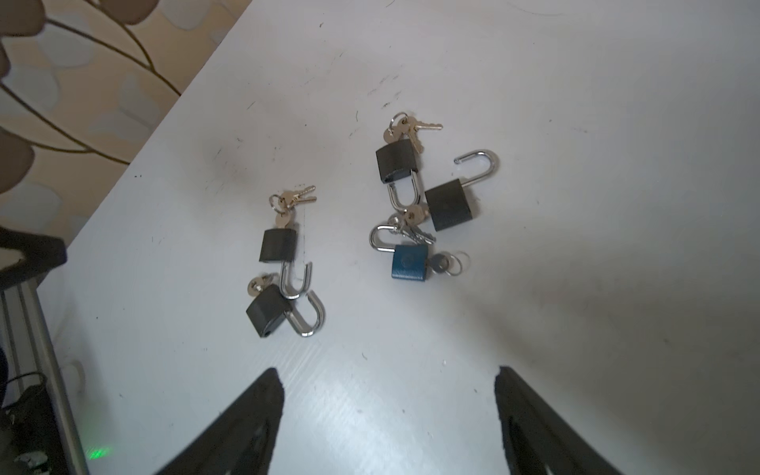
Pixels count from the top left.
**Question:** Which way, leftward or rightward in the camera's view, must the blue padlock near (x=410, y=254) be slid to knock into the key near (x=294, y=198)?
**Answer:** leftward

**Question:** Put a dot at the midpoint of the key near (x=294, y=198) and the black padlock near (x=447, y=203): is the black padlock near (x=447, y=203) to the dot's right or left?
**Answer:** right

